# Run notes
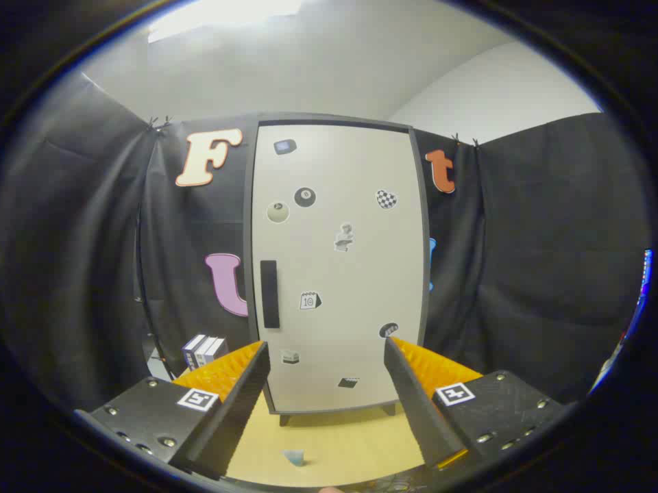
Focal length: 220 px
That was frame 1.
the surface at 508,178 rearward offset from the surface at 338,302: 402 millimetres
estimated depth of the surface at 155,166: 809 millimetres
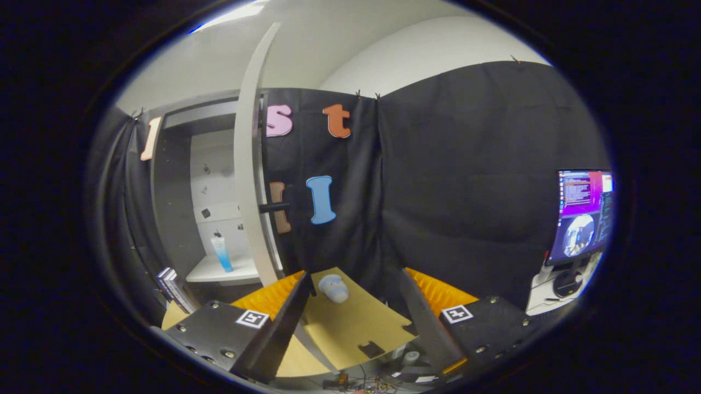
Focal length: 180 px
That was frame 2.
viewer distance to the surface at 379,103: 1114 millimetres
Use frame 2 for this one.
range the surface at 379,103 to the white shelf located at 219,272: 1447 millimetres
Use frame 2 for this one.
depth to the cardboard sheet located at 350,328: 500 millimetres
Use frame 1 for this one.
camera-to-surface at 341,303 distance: 421 millimetres
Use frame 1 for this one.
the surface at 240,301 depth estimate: 886 millimetres
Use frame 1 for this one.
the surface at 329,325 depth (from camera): 418 millimetres
